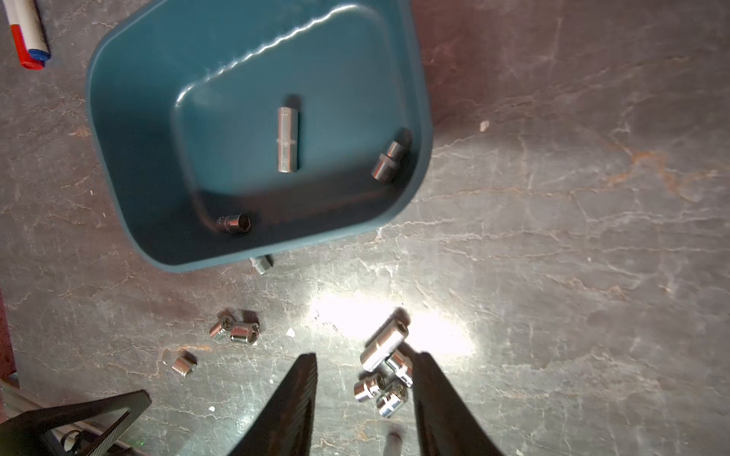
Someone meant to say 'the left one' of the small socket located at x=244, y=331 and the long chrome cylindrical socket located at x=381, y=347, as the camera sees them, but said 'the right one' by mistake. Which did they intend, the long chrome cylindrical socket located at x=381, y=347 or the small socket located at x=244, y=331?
The small socket

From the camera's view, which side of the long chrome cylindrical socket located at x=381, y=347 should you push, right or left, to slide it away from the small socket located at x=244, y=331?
Left

